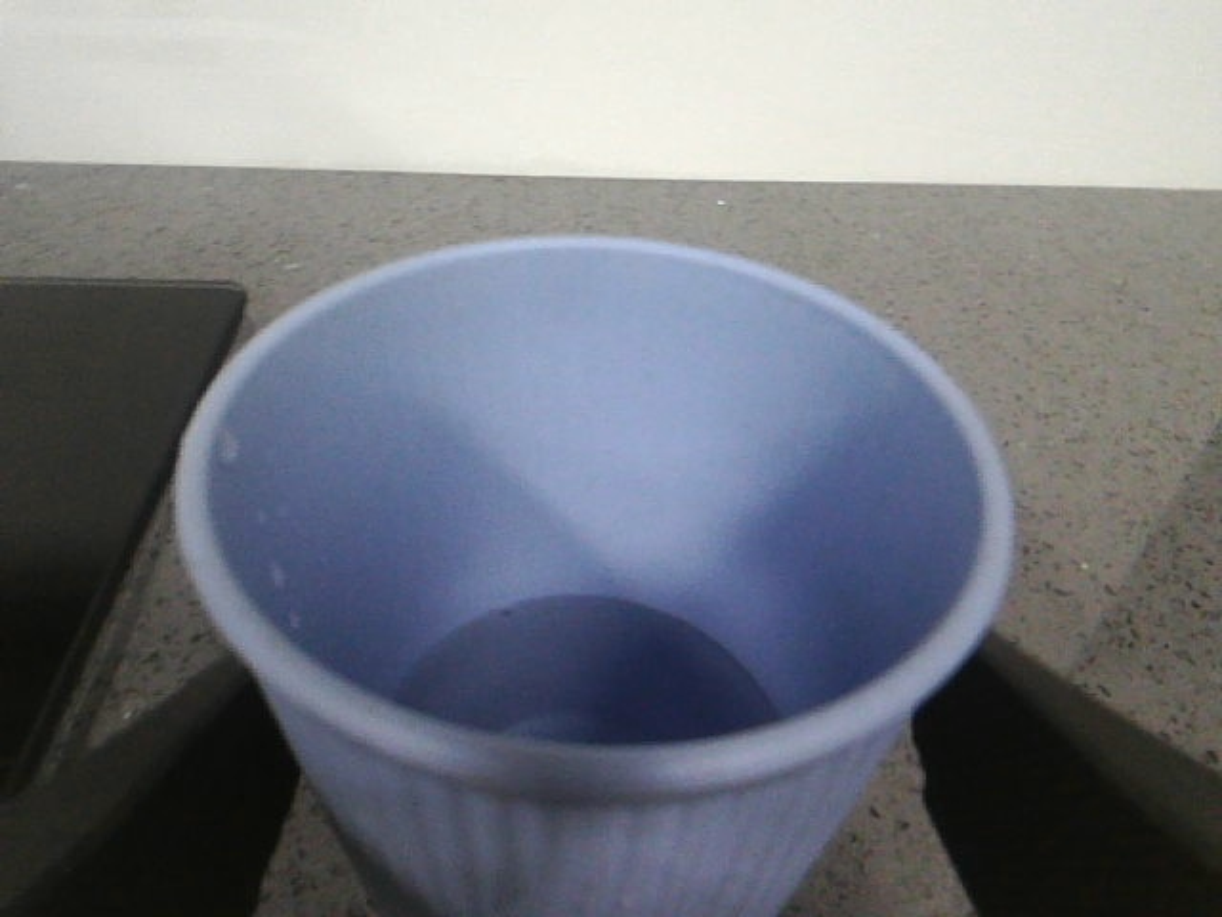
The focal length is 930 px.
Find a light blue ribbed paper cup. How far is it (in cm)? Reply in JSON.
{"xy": [592, 545], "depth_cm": 15.1}
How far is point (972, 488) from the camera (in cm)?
9.7
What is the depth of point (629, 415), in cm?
13.7
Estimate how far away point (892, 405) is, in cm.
10.9
